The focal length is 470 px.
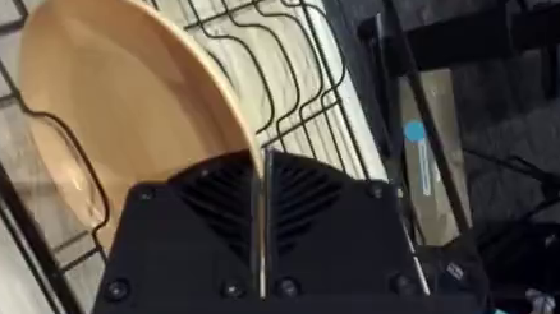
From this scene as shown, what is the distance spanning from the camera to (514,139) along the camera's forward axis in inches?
94.40

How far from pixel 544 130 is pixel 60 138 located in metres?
2.79

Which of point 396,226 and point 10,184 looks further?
point 10,184

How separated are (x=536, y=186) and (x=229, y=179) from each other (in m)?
2.72

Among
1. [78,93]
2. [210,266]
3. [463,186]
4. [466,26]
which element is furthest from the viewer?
[463,186]

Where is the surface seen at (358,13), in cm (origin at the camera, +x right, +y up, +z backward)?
(29.1, 53.6, -172.6)

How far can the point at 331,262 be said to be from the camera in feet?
0.43

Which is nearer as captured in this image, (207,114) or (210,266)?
(210,266)

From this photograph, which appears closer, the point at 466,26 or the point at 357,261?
the point at 357,261

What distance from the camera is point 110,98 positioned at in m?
0.23

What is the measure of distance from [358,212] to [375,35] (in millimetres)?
1715

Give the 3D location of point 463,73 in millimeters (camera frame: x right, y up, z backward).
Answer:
(822, 380, -2131)

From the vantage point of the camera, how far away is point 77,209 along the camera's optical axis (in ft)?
0.92

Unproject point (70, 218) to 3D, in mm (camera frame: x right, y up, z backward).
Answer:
(-139, -41, -306)

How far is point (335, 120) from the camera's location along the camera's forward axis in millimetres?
448

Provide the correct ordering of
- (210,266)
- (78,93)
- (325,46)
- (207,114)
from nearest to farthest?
(210,266) → (207,114) → (78,93) → (325,46)

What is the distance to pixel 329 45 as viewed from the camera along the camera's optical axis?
44.3 centimetres

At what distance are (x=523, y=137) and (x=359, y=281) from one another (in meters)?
2.63

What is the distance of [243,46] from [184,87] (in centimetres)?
19.4

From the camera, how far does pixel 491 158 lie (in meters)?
2.22

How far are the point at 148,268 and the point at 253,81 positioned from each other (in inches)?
11.19

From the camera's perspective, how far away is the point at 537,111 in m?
2.55

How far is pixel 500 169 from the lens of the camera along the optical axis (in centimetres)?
231.9
